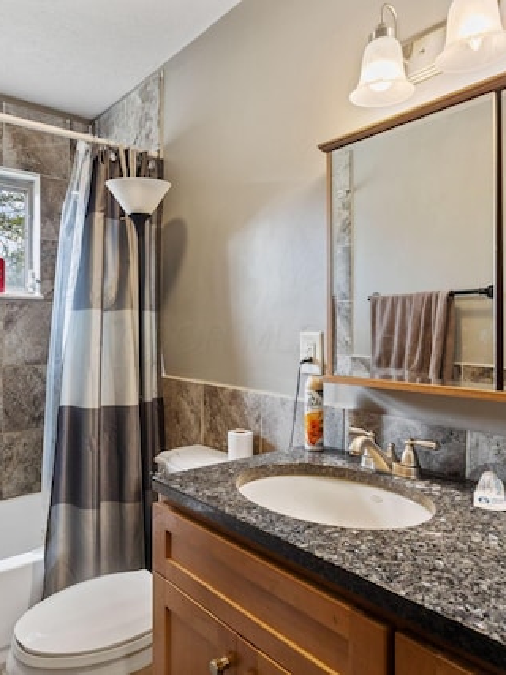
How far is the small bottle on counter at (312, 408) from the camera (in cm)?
134.8
